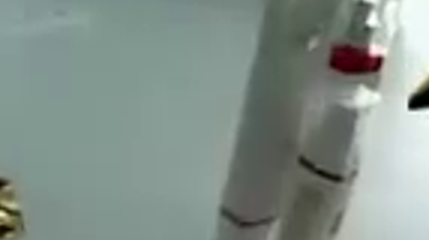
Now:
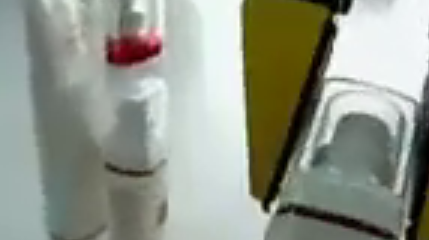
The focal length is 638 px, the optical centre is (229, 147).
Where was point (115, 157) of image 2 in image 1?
[312, 154]
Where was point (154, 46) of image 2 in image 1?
[375, 63]
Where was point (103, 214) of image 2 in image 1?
[281, 205]
